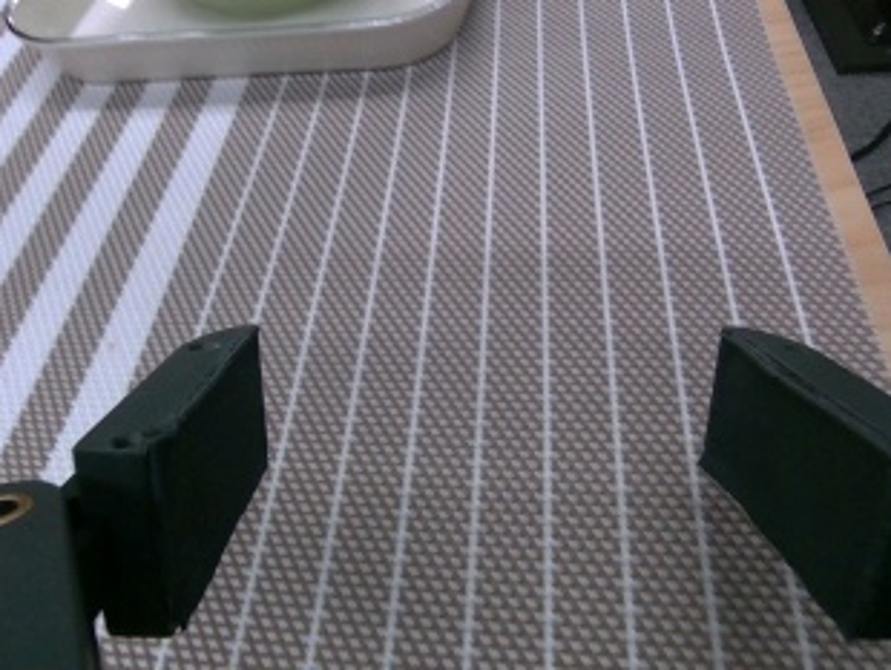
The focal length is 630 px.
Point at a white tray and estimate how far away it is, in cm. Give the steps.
Pixel: (219, 44)
Endpoints: (12, 30), (455, 30)
Span in pixels = 455 - 12 = 443 px
Actual span: about 13.5 cm
Distance from the camera = focal length * actual span / span in pixels = 630 * 13.5 / 443 = 19.2 cm
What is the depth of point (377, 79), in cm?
18.5
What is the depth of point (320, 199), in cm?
16.0
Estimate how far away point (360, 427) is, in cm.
12.4
